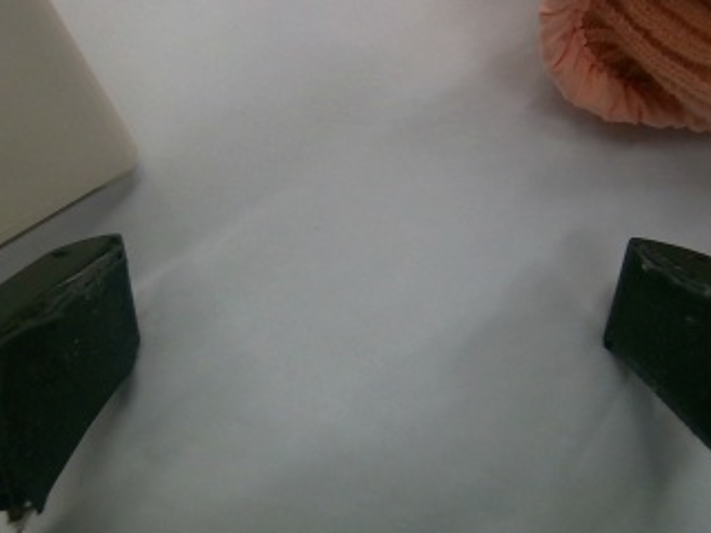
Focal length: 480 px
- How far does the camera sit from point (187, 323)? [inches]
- Estimated at 3.7 in.
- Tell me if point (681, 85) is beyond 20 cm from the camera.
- no
